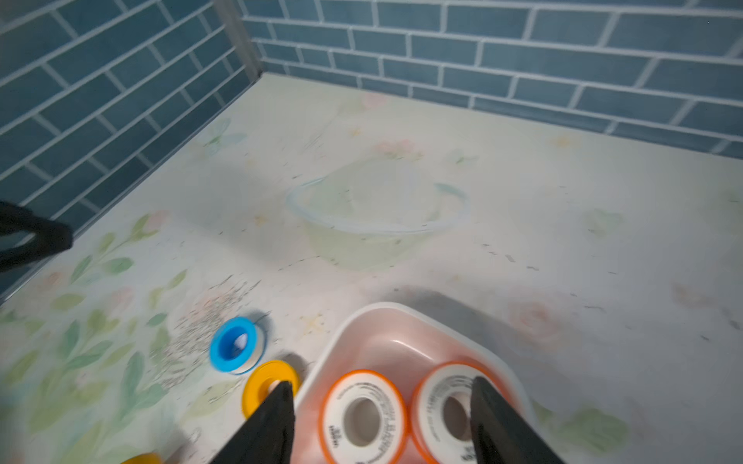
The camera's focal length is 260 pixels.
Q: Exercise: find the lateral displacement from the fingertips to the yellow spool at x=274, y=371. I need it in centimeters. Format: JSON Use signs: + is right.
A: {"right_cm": -11}
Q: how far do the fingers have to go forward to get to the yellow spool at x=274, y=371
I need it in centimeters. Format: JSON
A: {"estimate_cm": 12}
